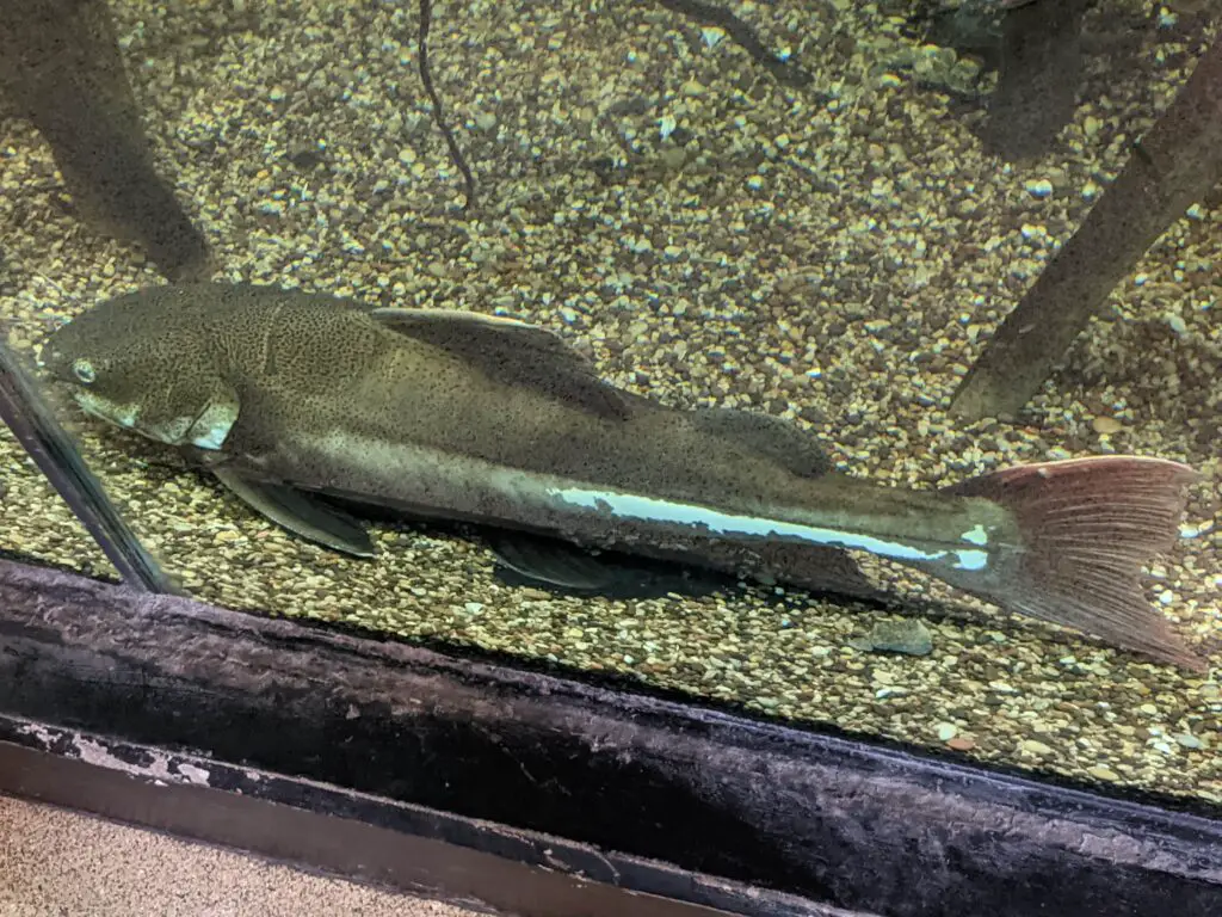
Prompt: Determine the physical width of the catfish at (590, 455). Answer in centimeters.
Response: It's about 15.3 cm across.

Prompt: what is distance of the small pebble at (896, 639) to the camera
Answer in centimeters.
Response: That's 98.8 cm.

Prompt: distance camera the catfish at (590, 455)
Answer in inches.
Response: Close to 36.4 in.

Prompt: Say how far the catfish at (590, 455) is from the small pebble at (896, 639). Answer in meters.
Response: They're about 0.291 m apart.

